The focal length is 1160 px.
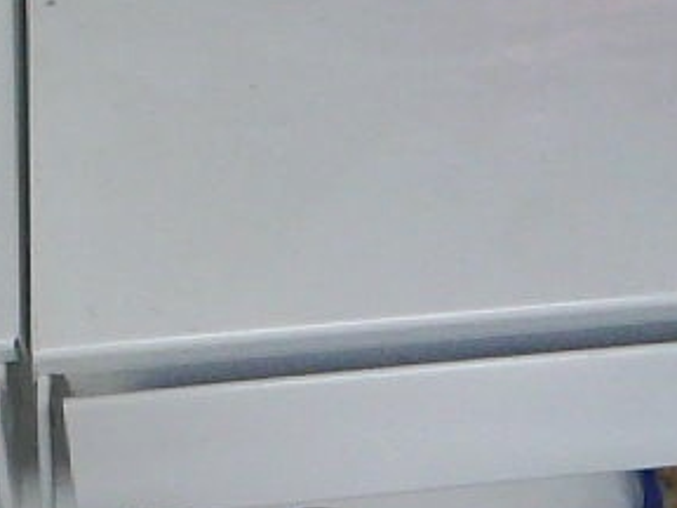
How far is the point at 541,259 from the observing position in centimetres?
22.3

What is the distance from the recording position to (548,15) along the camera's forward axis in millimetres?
270

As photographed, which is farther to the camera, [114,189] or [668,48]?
[668,48]

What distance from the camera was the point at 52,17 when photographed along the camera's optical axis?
0.858 feet

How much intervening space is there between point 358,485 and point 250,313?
3.8 centimetres

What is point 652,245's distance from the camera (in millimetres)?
227

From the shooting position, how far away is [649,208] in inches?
9.18

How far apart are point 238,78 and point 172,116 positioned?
0.059 ft

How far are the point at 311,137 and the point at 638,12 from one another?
8.3 centimetres

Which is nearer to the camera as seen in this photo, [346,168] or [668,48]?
[346,168]

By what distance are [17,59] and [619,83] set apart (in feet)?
0.428

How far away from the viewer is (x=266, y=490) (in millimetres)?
213

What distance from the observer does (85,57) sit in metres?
0.254

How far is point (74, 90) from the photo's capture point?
9.69 inches

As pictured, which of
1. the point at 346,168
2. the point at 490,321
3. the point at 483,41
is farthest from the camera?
the point at 483,41

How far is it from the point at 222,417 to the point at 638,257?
0.083 metres

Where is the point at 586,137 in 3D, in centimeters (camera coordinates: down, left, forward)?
(-2.3, -5.0, 24.5)

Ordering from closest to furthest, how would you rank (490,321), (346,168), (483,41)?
(490,321)
(346,168)
(483,41)

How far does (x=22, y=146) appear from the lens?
9.46 inches

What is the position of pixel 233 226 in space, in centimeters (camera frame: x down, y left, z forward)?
(-0.5, 2.0, 22.4)

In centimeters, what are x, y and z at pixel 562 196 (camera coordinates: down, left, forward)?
(-1.1, -4.3, 23.4)

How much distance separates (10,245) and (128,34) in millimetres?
62

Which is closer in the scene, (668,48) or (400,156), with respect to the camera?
(400,156)
